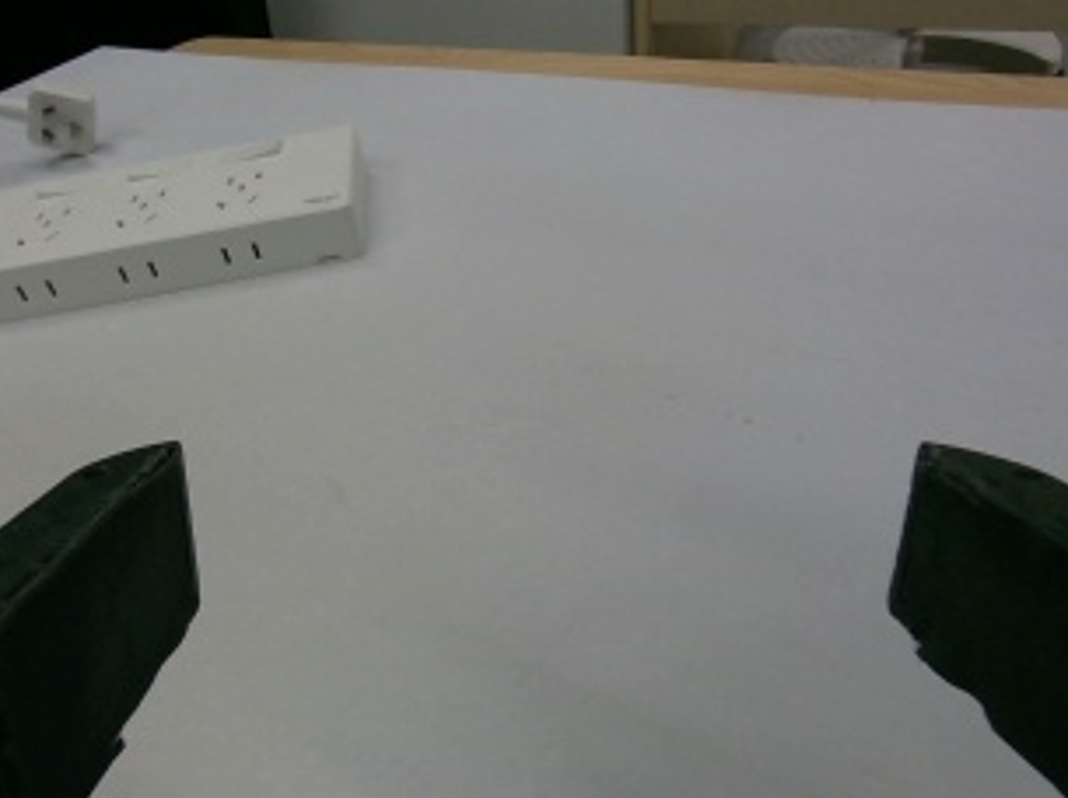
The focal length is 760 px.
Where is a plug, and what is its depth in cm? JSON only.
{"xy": [61, 110], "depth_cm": 43.9}
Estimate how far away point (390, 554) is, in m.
0.20
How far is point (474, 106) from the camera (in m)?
0.42
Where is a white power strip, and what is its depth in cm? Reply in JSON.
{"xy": [243, 211], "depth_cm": 31.1}
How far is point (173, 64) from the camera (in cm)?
57.5
